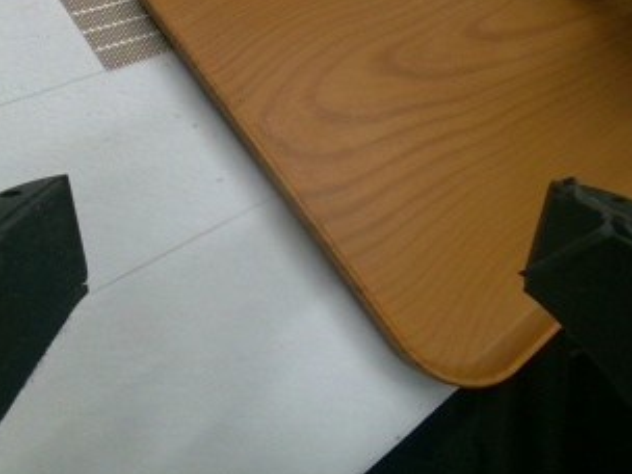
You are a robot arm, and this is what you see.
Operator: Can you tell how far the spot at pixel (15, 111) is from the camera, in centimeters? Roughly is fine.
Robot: 17
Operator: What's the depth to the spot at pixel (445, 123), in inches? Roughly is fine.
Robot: 9
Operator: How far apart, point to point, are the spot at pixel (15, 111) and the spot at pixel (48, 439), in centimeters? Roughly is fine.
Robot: 13
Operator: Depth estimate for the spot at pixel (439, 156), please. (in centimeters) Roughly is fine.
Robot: 23
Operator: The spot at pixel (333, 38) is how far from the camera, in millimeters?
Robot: 240
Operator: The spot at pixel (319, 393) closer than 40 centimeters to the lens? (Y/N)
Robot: Y
